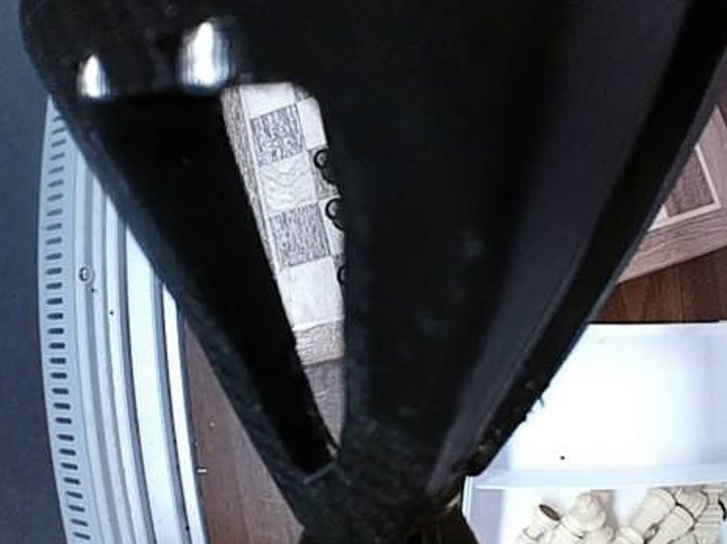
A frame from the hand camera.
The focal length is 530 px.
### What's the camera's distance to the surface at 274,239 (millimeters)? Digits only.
288

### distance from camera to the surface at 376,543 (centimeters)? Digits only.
6.4

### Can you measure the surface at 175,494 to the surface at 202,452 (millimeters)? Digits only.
39

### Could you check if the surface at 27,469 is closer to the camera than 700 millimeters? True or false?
True.

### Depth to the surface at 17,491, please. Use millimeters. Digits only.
343

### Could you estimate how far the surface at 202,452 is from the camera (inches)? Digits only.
12.4

